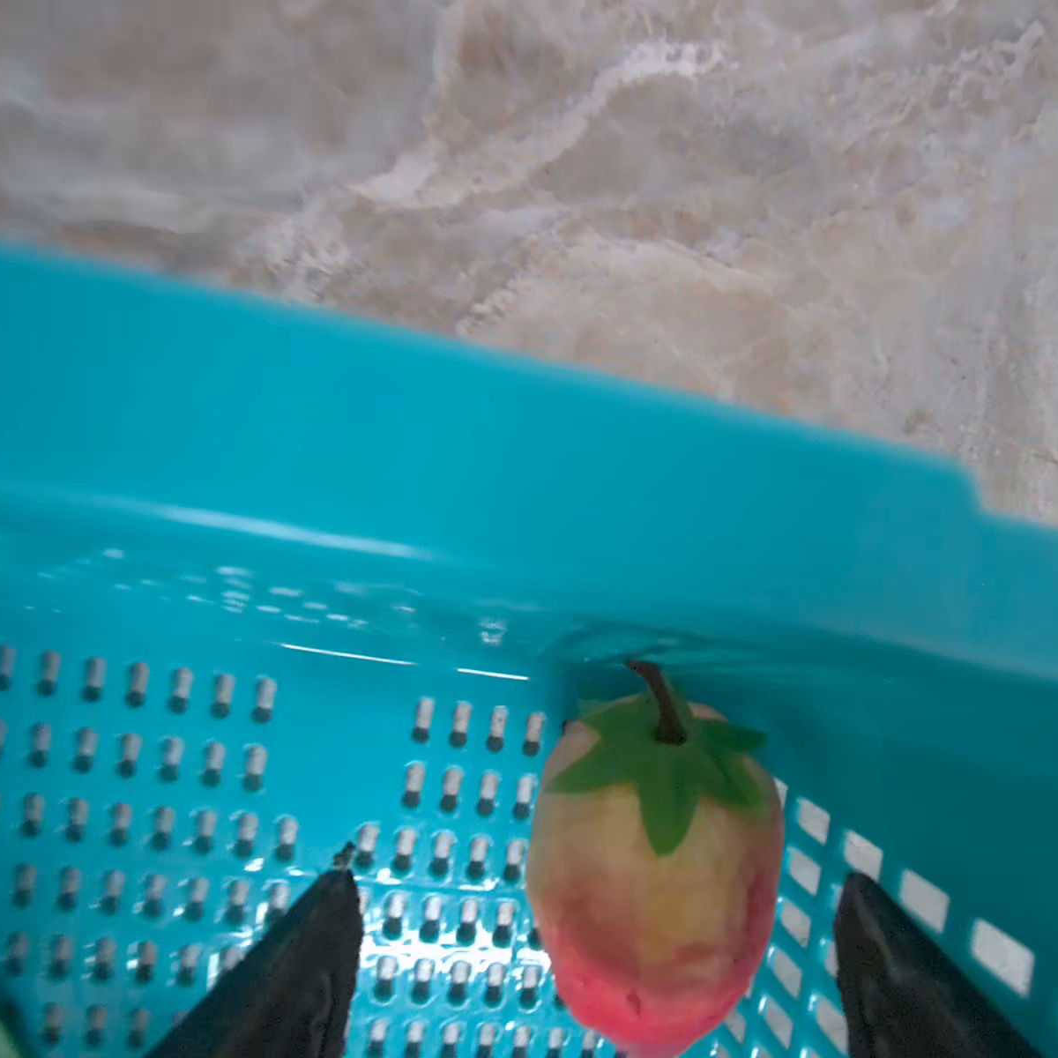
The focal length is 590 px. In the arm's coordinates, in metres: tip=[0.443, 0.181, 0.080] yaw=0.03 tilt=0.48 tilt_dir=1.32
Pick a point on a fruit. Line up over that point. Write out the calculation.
Fruit: at (655, 880)
Going straight down, the gripper lands at: (608, 868)
Gap right in the image ≈ 0.008 m
Gap up in the image ≈ -0.001 m
Image right, in the arm's axes = (cos(yaw), sin(yaw)) = (cos(0.03), sin(0.03)) = (1.000, 0.030)
Image up, in the arm's axes = (-sin(yaw), cos(yaw)) = (-0.030, 1.000)
Move = gap right · image right + gap up · image up = 0.008 · (1.000, 0.030) + (-0.001) · (-0.030, 1.000) = (0.008, -0.001) m
Goal = tip + move = (0.443, 0.181) + (0.008, -0.001) = (0.451, 0.180) m
Distance to move = √(0.008² + (-0.001)²) = 0.008 m
Lined up before the move (within 0.02 m)? 0.008 < 0.02, so yes
